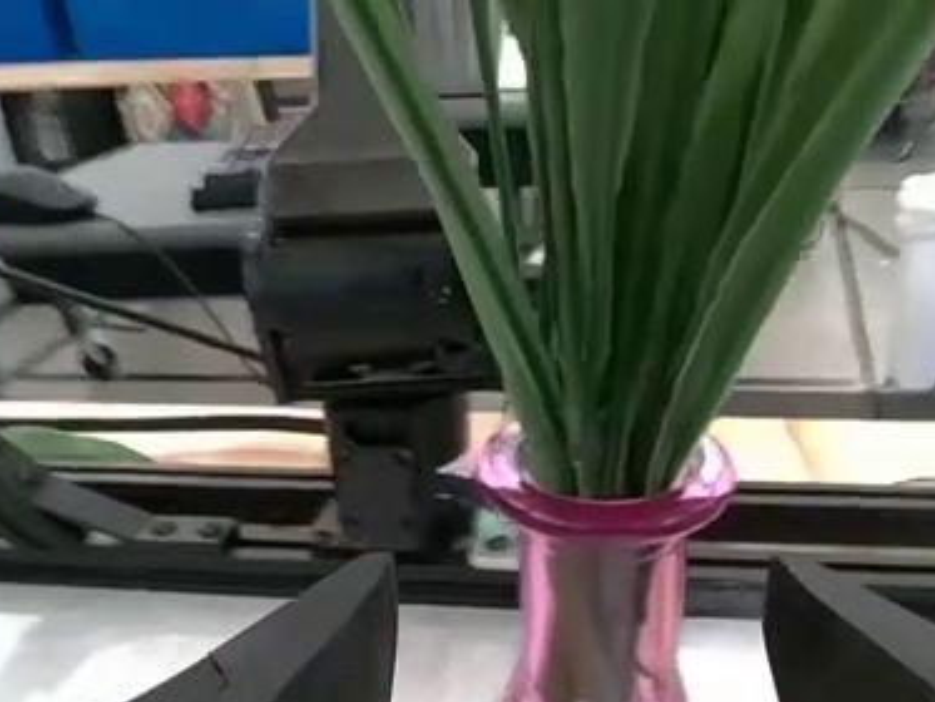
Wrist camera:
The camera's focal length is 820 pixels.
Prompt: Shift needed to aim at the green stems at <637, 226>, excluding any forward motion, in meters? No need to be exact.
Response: Adjust 0.01 meters to the right and 0.05 meters up.

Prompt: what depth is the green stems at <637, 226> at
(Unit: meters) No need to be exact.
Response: Looks like 0.11 meters.

